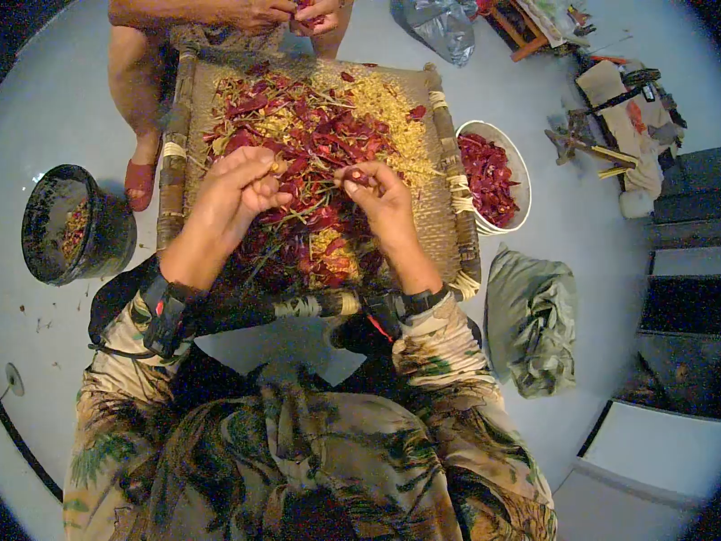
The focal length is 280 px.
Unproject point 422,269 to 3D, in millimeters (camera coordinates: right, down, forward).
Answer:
(75, -1, 332)

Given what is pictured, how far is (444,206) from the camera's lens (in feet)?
1.822

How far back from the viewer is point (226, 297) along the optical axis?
10.80 inches

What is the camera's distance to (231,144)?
0.406 m

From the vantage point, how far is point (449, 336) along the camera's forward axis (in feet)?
1.116

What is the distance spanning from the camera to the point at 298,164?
0.429m

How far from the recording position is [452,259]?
53.9 cm

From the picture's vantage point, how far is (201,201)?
22.6cm

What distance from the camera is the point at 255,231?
15.33 inches

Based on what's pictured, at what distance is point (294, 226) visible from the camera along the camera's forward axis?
1.483ft
